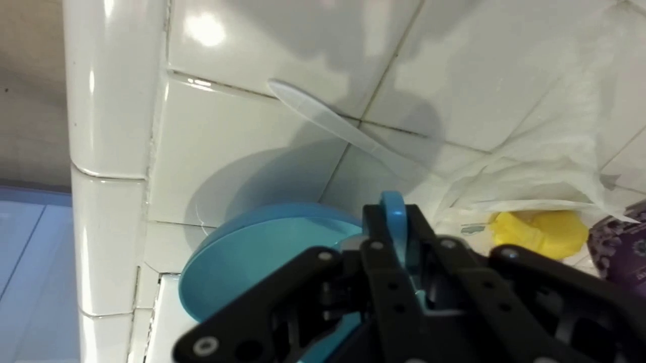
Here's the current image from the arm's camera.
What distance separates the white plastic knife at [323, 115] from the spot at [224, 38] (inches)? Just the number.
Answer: 2.7
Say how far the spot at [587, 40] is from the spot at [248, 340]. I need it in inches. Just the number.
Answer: 9.7
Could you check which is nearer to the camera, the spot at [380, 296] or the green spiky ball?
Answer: Not found.
